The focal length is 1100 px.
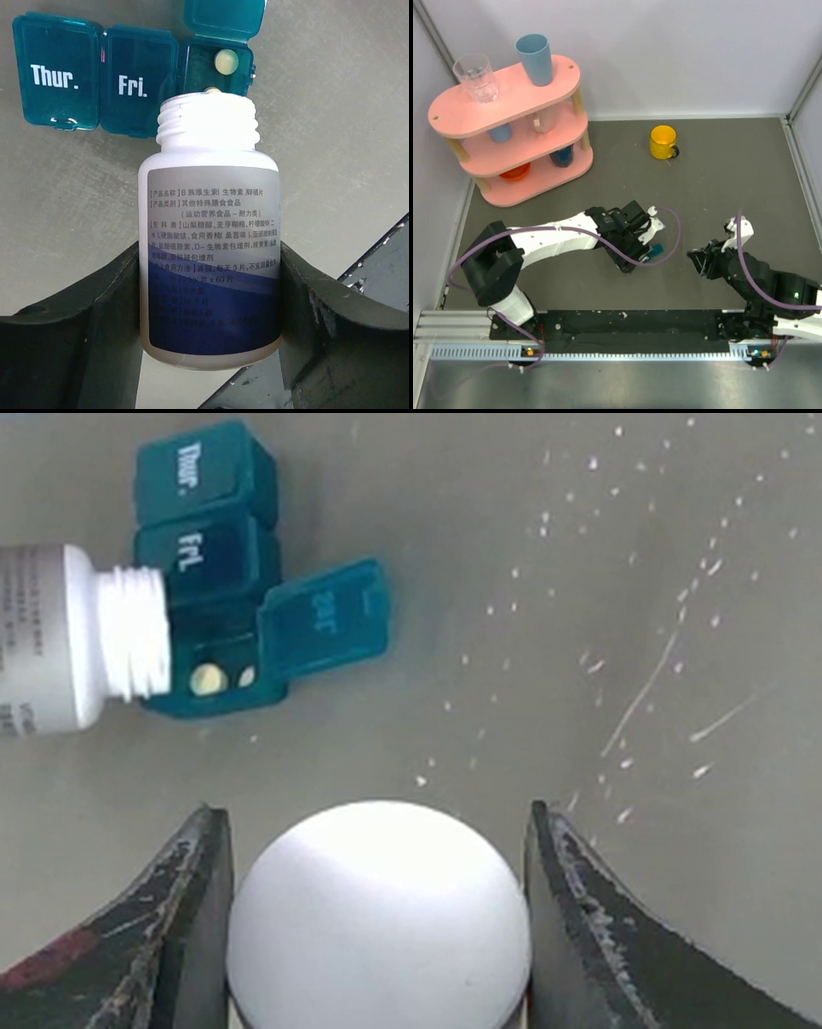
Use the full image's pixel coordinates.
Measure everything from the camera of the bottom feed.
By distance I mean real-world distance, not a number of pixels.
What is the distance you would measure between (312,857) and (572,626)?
0.575 feet

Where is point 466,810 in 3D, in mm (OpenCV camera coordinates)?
(15, 24, 299)

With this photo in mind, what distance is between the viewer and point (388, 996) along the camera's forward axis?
0.427 feet

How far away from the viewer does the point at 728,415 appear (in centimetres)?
30.1

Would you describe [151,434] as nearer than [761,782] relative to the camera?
No

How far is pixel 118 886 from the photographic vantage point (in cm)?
33.1

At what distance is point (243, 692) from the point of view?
0.31 meters

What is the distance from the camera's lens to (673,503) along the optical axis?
0.984 ft

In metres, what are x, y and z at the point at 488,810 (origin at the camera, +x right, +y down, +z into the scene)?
(0.021, 0.024, 0.296)

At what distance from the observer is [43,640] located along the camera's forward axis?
27.4 cm

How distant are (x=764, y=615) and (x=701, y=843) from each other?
0.204ft

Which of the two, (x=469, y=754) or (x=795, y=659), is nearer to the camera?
(x=795, y=659)

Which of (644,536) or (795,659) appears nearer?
(795,659)

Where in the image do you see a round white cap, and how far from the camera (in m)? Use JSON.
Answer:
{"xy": [380, 944], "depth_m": 0.134}

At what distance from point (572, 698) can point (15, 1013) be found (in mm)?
228

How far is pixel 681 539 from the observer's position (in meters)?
0.30

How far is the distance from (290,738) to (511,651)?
2.76 inches

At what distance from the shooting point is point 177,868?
0.391 feet
